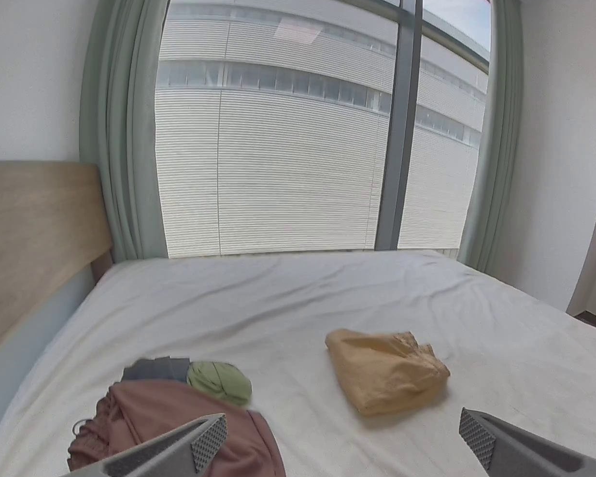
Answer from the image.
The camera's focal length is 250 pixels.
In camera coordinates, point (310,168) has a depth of 1.45 m.
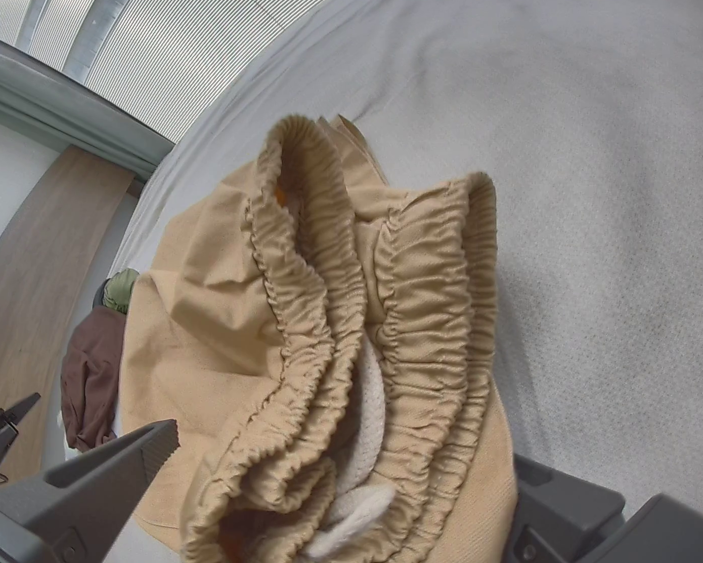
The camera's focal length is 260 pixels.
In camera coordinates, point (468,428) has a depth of 0.08 m.
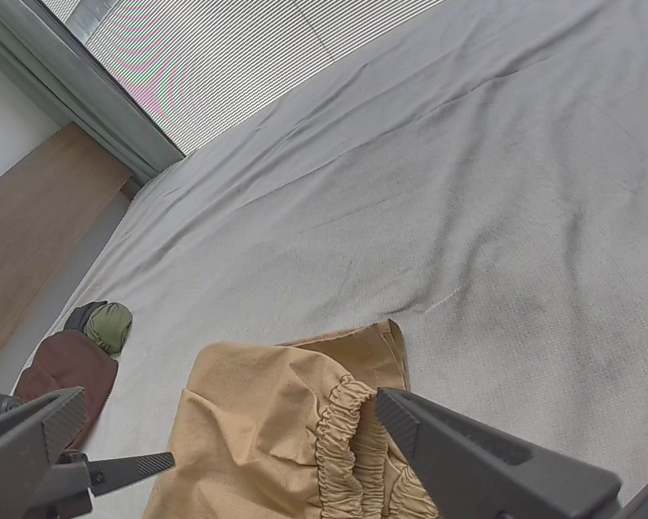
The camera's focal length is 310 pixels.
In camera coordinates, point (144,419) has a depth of 0.34 m.
